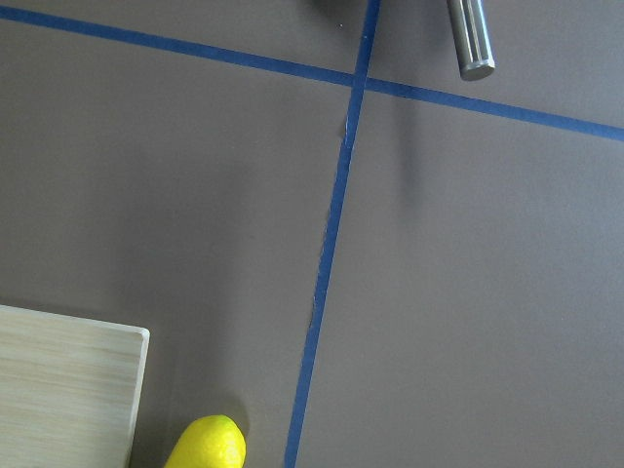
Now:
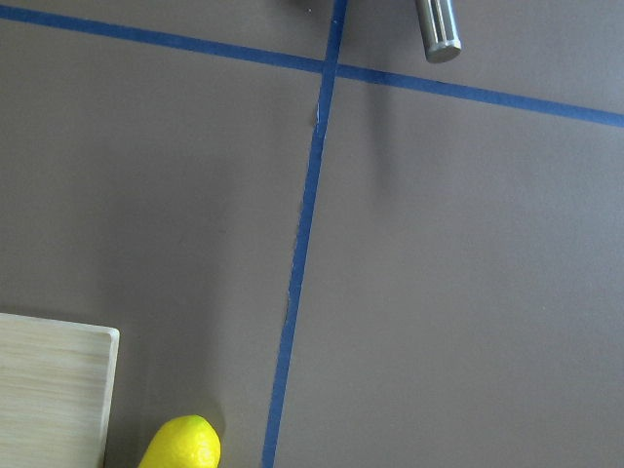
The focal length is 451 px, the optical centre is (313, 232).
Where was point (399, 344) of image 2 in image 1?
[420, 351]
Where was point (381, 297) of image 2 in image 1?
[404, 305]
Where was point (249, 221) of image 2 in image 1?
[277, 228]
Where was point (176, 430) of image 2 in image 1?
[204, 429]
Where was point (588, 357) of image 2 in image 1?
[603, 367]
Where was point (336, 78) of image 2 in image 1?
[365, 91]
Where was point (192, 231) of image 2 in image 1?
[222, 236]
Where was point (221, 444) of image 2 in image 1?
[246, 443]
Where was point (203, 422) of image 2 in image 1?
[229, 422]
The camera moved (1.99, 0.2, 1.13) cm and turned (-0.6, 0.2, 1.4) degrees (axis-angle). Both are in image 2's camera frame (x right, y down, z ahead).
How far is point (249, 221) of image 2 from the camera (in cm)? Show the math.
In image 1: (277, 228)
Lens distortion: small
Without the rotation = (277, 228) rotated by (0.6, -0.2, -1.4) degrees = (275, 224)
Disparity in x = 275 - 249 = 26 px
Pixels from centre = 275 - 313 = -38 px
Depth = (focal length * move right - pixels from centre * move ahead) / disparity = (451 * 1.99 - (-38) * 1.13) / 26 = (897.49 - (-42.94)) / 26 = 940.43 / 26 = 36.2 cm
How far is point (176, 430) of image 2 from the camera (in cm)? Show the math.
In image 1: (204, 429)
Lens distortion: small
Without the rotation = (204, 429) rotated by (0.6, -0.2, -1.4) degrees = (208, 426)
Disparity in x = 208 - 176 = 32 px
Pixels from centre = 208 - 313 = -105 px
Depth = (focal length * move right - pixels from centre * move ahead) / disparity = (451 * 1.99 - (-105) * 1.13) / 32 = (897.49 - (-118.65)) / 32 = 1016.14 / 32 = 31.8 cm
